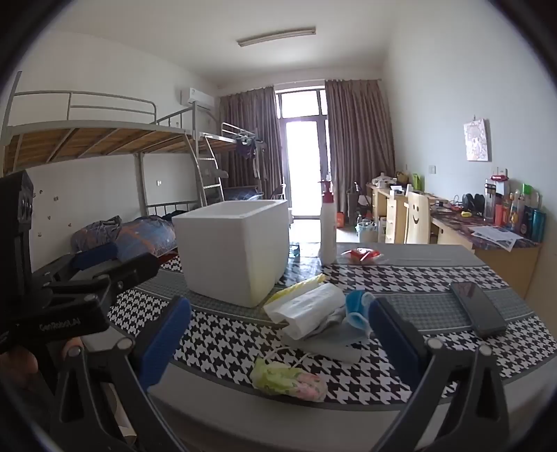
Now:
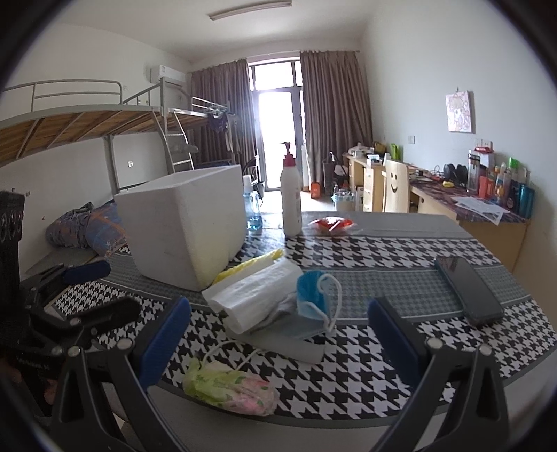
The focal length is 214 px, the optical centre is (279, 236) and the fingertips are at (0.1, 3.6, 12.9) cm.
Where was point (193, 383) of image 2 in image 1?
[265, 375]
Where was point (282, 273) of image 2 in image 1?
[328, 293]
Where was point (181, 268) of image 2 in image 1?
[239, 287]
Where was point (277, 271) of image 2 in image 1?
[325, 292]
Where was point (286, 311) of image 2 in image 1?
[336, 321]
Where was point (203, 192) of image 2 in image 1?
[262, 223]
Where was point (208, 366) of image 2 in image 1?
[270, 365]
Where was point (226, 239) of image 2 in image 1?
[274, 264]
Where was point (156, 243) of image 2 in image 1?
[214, 264]
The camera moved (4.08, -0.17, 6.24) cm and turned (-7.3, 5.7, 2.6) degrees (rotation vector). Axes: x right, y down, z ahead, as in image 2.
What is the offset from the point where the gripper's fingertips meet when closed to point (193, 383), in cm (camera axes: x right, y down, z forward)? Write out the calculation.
In image 1: (265, 375)
Lens distortion: too large to triangulate
Depth ≈ 12.9 cm
Right of the camera ≈ -6.8 cm
Down from the camera ≈ 11.6 cm
From the fingertips = (right, down, depth) - fingertips = (-6.8, 11.6, 12.9) - (0.1, 3.6, 12.9) = (-6.9, 8.0, 0.0) cm
Between the fingers? no
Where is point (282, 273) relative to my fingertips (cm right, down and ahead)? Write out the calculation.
In image 1: (328, 293)
Lens distortion: too large to triangulate
Depth ≈ 24.7 cm
Right of the camera = (x - centre x) * depth / focal length = (282 - 279) * 24.7 / 214 = 0.3 cm
Down from the camera = (y - centre y) * depth / focal length = (273 - 236) * 24.7 / 214 = 4.3 cm
From the fingertips = (right, down, depth) - fingertips = (0.3, 4.3, 24.7) - (0.1, 3.6, 12.9) = (0.2, 0.7, 11.8) cm
Between the fingers? no
